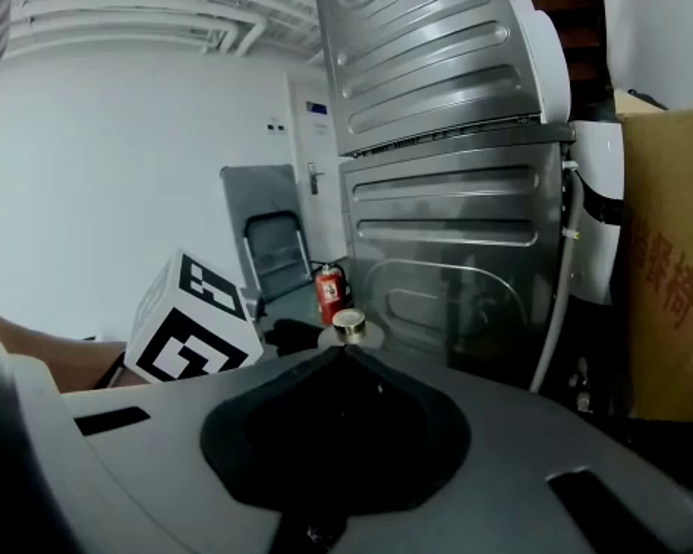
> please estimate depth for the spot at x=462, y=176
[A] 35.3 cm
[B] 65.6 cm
[A] 35.3 cm
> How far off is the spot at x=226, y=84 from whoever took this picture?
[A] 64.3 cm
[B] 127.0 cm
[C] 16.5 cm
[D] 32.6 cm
[B] 127.0 cm
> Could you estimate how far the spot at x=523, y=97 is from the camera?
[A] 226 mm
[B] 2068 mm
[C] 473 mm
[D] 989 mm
[A] 226 mm
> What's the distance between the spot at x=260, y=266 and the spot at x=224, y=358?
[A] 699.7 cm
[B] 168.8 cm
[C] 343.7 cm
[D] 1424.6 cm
[B] 168.8 cm
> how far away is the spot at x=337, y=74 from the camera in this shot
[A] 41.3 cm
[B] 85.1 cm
[A] 41.3 cm
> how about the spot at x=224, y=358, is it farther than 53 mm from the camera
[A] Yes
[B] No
[A] Yes
